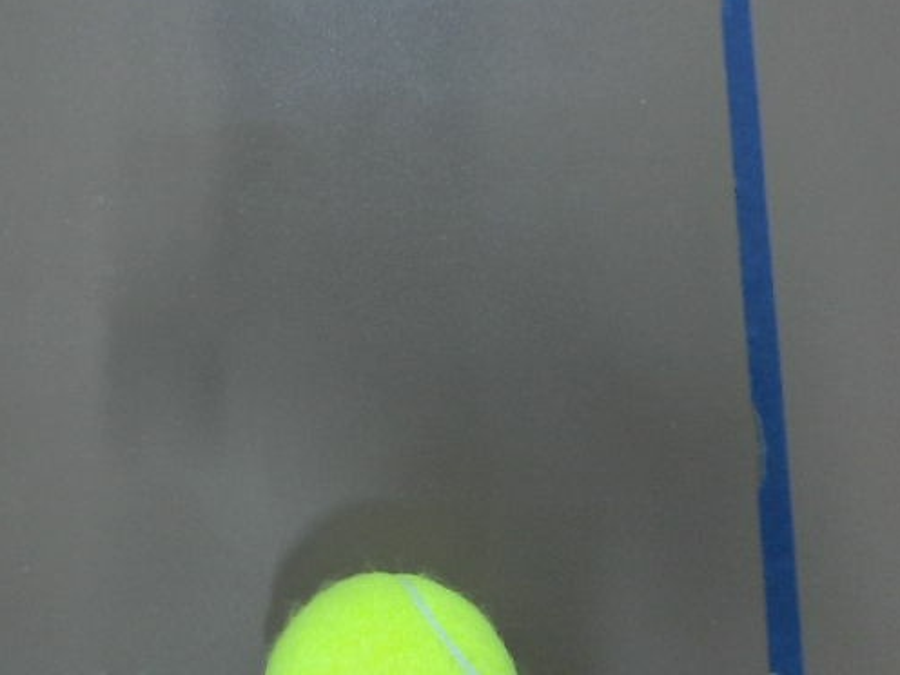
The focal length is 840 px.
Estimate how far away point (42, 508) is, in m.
0.270
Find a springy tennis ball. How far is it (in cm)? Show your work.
Location: (376, 621)
Edges: (289, 623), (489, 623)
Apparent size = 489 − 289 = 200 px
Real size ≈ 5.5 cm
Depth = focal length × real size ÷ apparent size = 840 × 5.5 ÷ 200 = 23.1 cm
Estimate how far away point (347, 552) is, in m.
0.264
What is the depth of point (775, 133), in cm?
28.2
